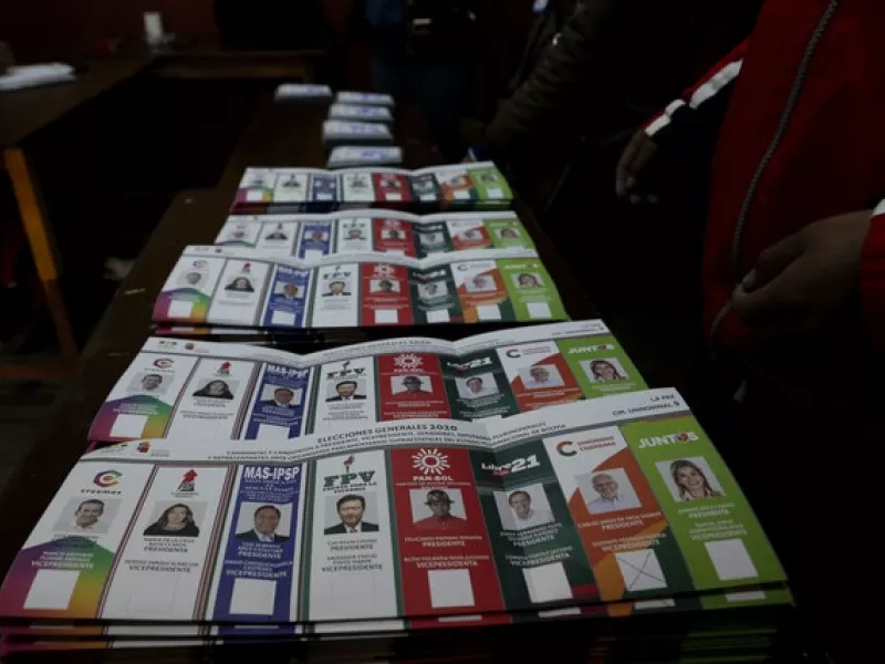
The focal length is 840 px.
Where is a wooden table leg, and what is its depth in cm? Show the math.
Position in the image: (40, 248)
Endpoints: (13, 151), (73, 363)
Span in pixels = √((73 - 13)² + (363 - 151)²) = 220 px
Real span ≈ 42.9 cm
Depth = focal length × real span / span in pixels = 840 × 42.9 / 220 = 163.8 cm
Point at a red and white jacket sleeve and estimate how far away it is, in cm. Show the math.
Position in the image: (699, 103)
Endpoints: (657, 143), (748, 43)
Span in pixels = √((748 - 657)² + (143 - 43)²) = 135 px
Real span ≈ 18.7 cm
Depth = focal length × real span / span in pixels = 840 × 18.7 / 135 = 116.4 cm
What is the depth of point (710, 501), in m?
0.682
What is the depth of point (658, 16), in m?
1.443
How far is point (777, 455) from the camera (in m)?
1.054
